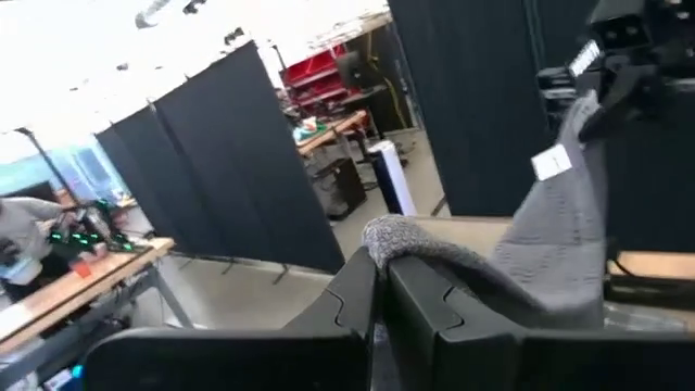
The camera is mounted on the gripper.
Prompt: Figure out whether the point at (140,184) or the point at (652,259) is nearer the camera.
Response: The point at (652,259)

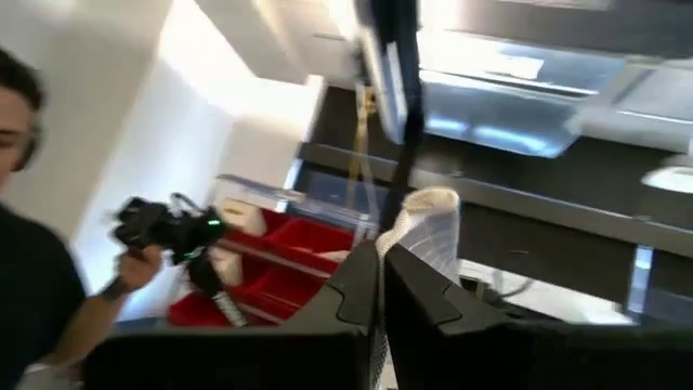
Prompt: Figure out whether the point at (414,349) or the point at (627,156) is nearer the camera.
Response: The point at (414,349)

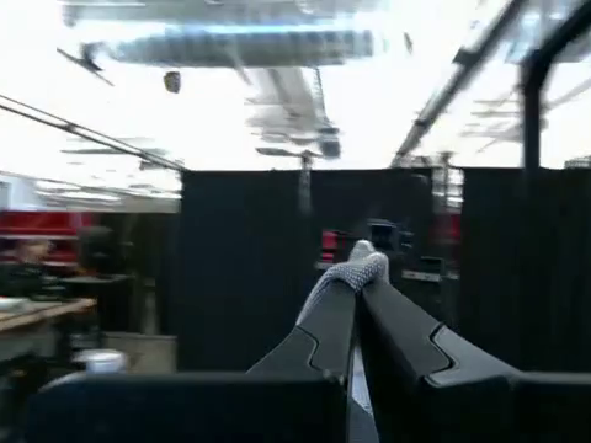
Prompt: Figure out whether the point at (589,272) or the point at (110,384) is nearer the camera.
Response: The point at (110,384)

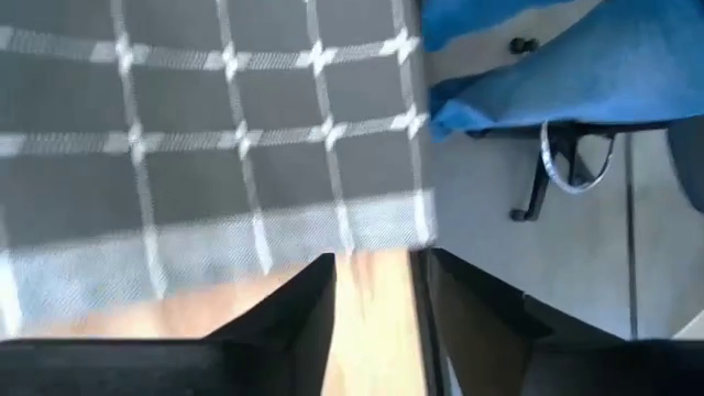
Prompt: Figure out whether the point at (573,310) or the point at (151,37) is nearer the camera.
Response: The point at (151,37)

